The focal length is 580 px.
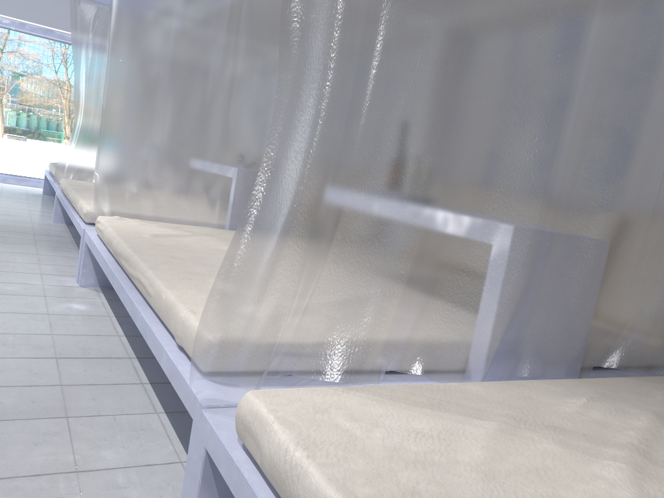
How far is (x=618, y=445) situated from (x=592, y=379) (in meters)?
0.50

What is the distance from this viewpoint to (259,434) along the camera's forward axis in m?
0.92

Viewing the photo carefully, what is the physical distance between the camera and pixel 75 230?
473cm

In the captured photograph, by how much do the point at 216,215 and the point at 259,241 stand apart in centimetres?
224

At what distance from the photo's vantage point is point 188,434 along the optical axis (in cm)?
164

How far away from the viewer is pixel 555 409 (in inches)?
45.7

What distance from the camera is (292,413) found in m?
0.94

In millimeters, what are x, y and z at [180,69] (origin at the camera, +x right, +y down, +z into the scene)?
(-821, -972, 3117)

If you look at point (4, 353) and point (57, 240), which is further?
point (57, 240)

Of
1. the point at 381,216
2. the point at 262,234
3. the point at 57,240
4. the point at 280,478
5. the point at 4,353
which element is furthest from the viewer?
the point at 57,240

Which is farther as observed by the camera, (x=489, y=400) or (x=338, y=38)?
(x=489, y=400)

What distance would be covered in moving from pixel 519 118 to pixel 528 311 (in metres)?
0.52

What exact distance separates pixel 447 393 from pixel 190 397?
537 mm

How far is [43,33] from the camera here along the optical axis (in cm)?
718

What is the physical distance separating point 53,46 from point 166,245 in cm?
785

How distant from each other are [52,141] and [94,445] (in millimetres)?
8583

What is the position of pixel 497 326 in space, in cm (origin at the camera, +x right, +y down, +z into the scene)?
(42, 19, 144)

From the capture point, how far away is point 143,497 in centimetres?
131

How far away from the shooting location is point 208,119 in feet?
10.6

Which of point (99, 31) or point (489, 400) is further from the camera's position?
point (99, 31)

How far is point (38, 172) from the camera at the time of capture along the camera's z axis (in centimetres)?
891

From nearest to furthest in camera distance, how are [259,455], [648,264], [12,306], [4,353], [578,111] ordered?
[259,455] < [578,111] < [648,264] < [4,353] < [12,306]

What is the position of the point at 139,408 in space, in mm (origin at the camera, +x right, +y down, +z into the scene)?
(-586, 485, 1753)
